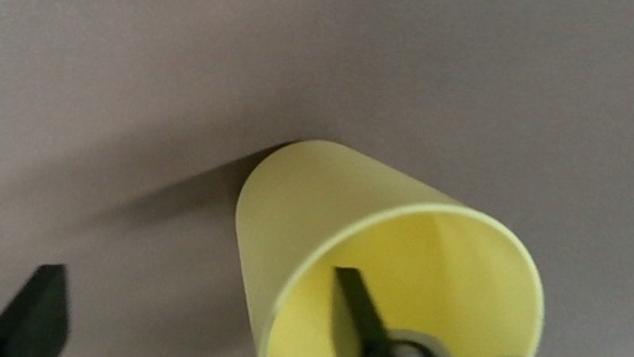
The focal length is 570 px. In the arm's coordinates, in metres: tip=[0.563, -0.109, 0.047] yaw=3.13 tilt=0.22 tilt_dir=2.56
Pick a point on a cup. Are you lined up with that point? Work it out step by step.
Cup: at (346, 223)
Spot straight below the gripper: (181, 236)
Offset right in the image ≈ 0.033 m
Offset up in the image ≈ 0.036 m
Image right, in the arm's axes = (cos(yaw), sin(yaw)) = (cos(3.13), sin(3.13)) = (-1.000, 0.012)
Image up, in the arm's axes = (-sin(yaw), cos(yaw)) = (-0.012, -1.000)
Move = offset right × image right + offset up × image up = 0.033 × (-1.000, 0.012) + 0.036 × (-0.012, -1.000) = (-0.033, -0.036) m
Target = tip + move = (0.563, -0.109) + (-0.033, -0.036) = (0.530, -0.145) m
Distance to move = √((-0.033)² + (-0.036)²) = 0.049 m
Lined up (within 0.02 m)? 0.049 ≥ 0.02, so no
